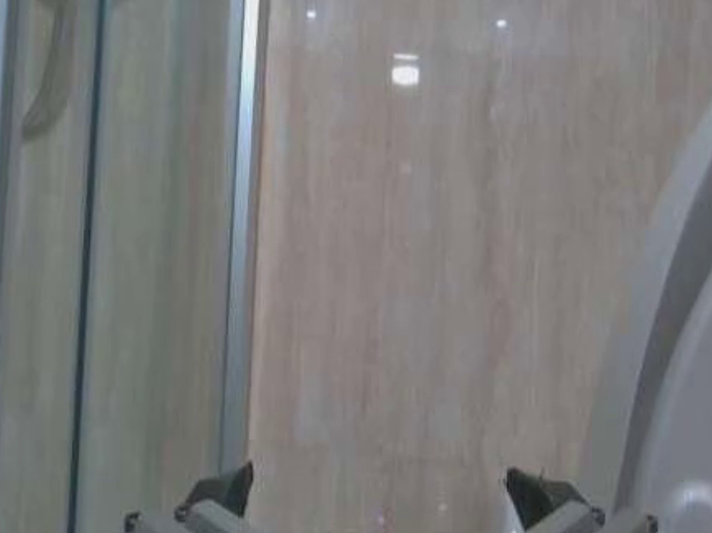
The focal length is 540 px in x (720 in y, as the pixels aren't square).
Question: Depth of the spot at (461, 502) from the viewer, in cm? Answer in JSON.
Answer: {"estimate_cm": 76.1}

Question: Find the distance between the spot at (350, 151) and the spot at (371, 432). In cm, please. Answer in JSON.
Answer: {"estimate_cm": 32.2}

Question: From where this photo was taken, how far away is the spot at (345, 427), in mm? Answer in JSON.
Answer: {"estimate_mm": 785}

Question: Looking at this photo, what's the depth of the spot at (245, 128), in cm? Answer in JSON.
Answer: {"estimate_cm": 81.2}

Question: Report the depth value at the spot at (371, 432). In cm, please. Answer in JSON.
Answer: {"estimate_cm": 78.0}

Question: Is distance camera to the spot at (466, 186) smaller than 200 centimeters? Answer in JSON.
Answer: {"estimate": true}

